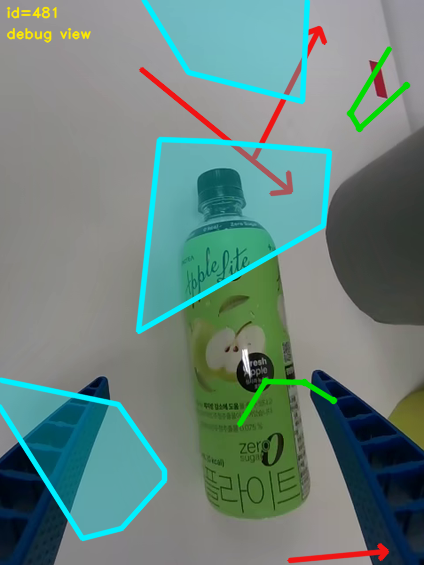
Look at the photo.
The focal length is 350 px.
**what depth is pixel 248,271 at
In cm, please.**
19.8 cm

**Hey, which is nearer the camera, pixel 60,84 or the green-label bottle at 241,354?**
the green-label bottle at 241,354

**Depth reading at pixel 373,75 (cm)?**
39.6 cm

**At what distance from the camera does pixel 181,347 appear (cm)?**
24.0 cm

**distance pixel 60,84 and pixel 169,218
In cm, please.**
11.7 cm

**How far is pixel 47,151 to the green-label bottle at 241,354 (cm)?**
17.9 cm

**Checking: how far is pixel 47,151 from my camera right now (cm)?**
22.5 cm

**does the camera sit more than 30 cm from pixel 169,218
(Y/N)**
N

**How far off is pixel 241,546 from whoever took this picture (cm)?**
23.3 cm

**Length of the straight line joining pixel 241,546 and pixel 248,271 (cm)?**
18.8 cm

